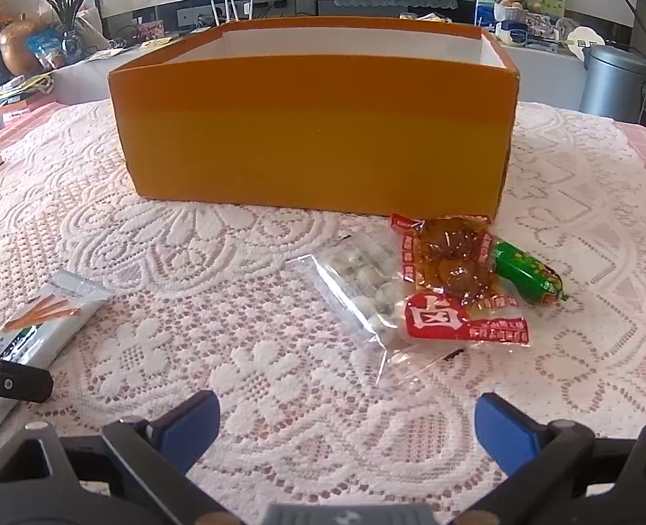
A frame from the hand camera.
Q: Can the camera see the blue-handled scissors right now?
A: no
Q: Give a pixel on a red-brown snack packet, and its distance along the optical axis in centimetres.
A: 452,273, 23.4cm
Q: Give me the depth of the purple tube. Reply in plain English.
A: I can't answer that: there isn't a purple tube in the photo.
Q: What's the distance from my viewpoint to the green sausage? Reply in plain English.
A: I'd estimate 23.8cm.
